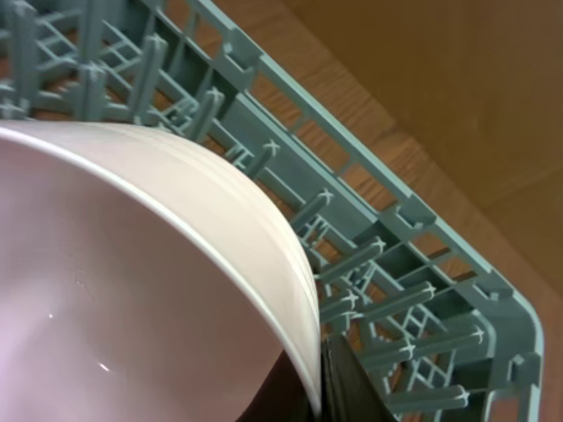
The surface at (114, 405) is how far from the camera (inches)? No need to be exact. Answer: The camera is 6 in from the surface at (114, 405).
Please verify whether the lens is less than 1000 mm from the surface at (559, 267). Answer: yes
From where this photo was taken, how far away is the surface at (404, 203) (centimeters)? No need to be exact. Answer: The surface at (404, 203) sits about 31 cm away.
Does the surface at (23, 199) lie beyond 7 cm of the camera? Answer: yes
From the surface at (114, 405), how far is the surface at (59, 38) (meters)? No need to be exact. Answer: Around 0.28 m.
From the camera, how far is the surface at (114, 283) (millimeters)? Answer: I'd say 144 mm.
